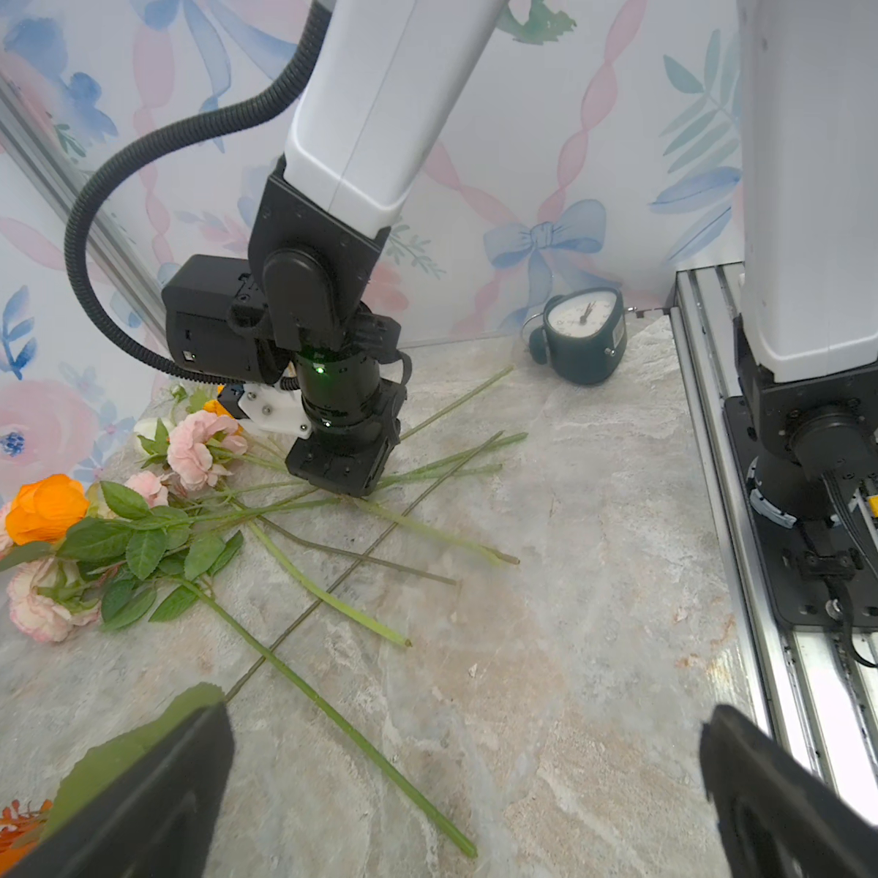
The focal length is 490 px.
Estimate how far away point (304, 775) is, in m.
0.342
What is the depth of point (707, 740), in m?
0.095
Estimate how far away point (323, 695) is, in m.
0.374
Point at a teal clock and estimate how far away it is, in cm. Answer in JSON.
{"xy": [575, 334], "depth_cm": 47.9}
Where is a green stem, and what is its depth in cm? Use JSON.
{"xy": [453, 833], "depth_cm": 29.7}
